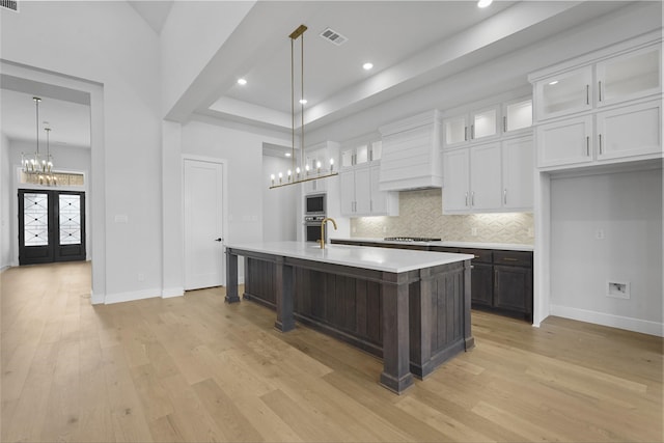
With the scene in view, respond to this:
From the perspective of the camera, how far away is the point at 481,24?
3.36 metres

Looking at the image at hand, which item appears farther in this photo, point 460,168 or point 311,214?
point 311,214

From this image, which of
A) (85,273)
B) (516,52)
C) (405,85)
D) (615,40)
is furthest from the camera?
(85,273)

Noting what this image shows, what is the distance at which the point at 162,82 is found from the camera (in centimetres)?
502

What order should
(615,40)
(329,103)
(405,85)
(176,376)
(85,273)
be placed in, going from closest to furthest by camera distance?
(176,376)
(615,40)
(405,85)
(329,103)
(85,273)

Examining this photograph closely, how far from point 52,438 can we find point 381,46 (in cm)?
457

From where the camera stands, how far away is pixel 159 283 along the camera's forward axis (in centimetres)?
505

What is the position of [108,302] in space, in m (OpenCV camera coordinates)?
(-3.25, 1.18, 4.56)

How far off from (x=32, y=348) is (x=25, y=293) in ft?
10.9

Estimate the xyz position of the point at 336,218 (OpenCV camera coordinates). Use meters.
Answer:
(0.09, -0.06, 6.36)

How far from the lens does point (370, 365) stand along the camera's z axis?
2543 mm

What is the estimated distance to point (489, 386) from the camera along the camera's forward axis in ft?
7.21

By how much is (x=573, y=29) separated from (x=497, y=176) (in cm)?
165

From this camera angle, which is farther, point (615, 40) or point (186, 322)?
point (186, 322)

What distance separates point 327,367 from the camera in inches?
98.8

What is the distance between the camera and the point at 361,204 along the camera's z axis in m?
5.95

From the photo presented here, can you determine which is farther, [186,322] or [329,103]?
[329,103]

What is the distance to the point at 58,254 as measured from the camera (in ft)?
30.4

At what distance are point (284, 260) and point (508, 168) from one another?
300 centimetres

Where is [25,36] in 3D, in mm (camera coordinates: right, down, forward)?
(-3880, -2337, 3971)

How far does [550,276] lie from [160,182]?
5.73 meters

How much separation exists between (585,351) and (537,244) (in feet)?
3.69

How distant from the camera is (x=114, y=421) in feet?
6.07
